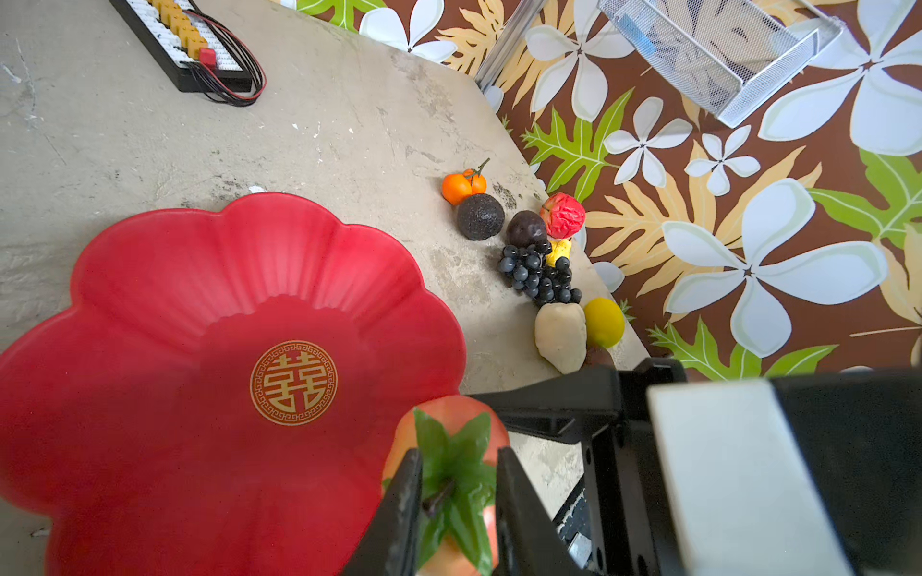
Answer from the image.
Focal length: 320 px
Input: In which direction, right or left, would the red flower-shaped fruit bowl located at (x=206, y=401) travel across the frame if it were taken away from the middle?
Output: Left
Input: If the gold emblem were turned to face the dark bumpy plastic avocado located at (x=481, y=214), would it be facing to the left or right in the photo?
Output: Right
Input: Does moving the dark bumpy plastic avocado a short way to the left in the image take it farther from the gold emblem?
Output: No
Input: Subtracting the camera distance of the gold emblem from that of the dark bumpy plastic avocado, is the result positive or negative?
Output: Positive
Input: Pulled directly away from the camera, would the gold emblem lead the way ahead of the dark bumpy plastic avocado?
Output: No
